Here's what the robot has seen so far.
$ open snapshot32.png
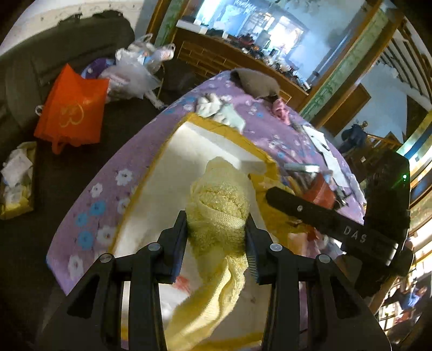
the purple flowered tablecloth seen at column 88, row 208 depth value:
15.3 centimetres.
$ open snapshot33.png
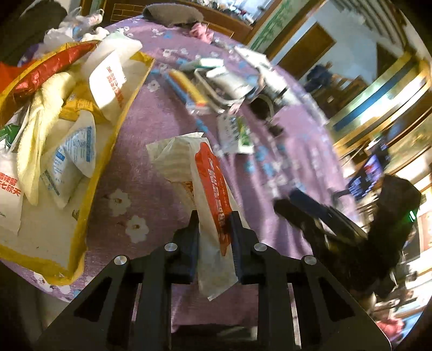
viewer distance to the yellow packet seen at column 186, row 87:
22.2 centimetres.
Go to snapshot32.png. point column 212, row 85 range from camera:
46.5 centimetres.
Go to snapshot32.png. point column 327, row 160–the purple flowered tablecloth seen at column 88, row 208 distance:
76.0 centimetres.
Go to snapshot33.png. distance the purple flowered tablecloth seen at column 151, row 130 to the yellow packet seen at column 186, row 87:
9.2 centimetres.
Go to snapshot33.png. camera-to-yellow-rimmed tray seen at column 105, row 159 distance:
10.6 centimetres.
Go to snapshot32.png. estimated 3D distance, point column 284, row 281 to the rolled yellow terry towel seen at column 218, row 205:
6.1 centimetres.
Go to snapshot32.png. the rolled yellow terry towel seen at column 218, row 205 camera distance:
10.4 centimetres.
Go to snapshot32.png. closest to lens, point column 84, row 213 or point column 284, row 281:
Point column 284, row 281.
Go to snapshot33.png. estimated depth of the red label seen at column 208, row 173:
10.1 centimetres.
